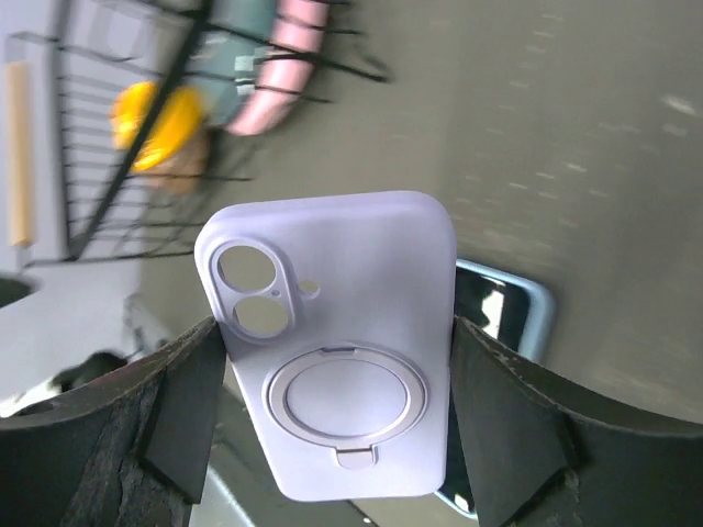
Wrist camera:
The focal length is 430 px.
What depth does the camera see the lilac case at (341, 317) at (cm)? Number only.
13.1
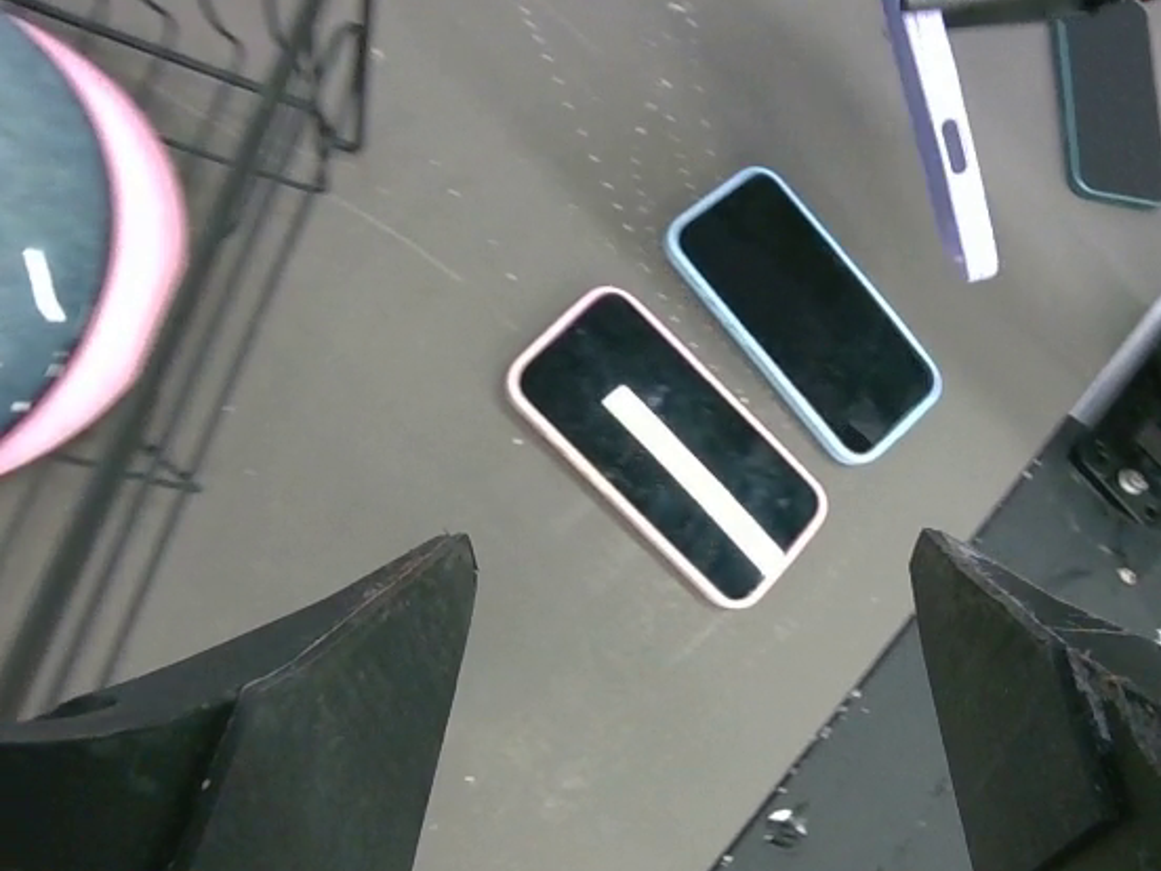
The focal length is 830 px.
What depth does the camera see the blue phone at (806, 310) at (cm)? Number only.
41.5
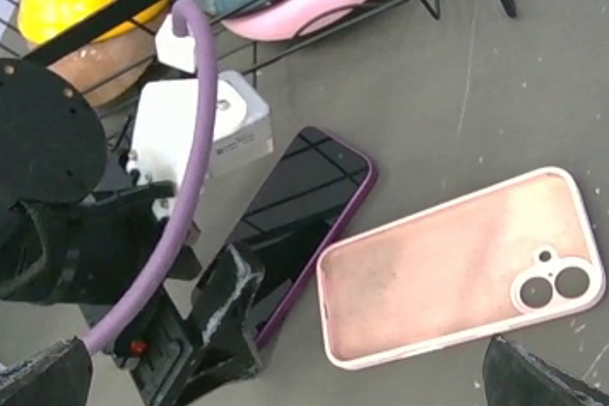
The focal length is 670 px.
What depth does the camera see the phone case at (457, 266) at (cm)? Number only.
36.0
